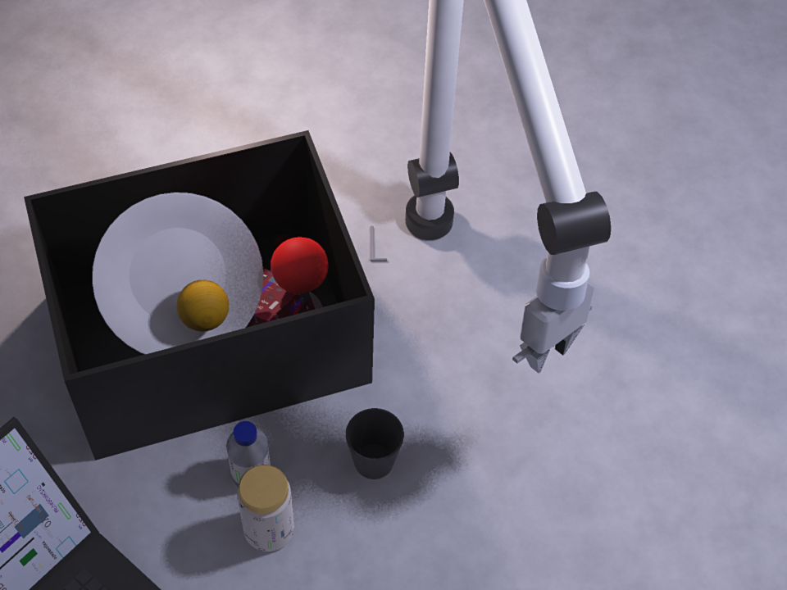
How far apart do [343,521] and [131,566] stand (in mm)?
282

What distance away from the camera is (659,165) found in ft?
6.617

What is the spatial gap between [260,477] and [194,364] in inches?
6.63

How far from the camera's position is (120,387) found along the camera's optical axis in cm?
156.7

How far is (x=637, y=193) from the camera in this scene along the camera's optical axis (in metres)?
1.983

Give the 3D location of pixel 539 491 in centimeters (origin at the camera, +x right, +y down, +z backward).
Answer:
(19.9, 26.8, -169.1)

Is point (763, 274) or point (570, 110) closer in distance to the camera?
point (763, 274)

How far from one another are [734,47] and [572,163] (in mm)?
978

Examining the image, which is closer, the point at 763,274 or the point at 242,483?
the point at 242,483

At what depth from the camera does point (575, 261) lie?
1.353m

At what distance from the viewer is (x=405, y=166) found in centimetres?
200.1

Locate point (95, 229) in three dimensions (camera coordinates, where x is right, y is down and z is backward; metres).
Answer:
(-0.424, -0.094, -1.760)

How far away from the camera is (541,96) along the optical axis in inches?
52.40

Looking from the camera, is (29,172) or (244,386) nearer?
(244,386)

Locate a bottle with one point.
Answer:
(246, 449)

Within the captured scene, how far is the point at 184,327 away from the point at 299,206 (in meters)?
0.299

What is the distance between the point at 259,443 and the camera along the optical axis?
5.271 feet

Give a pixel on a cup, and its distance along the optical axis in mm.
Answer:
(374, 442), 1715 mm

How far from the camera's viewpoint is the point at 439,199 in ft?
6.111
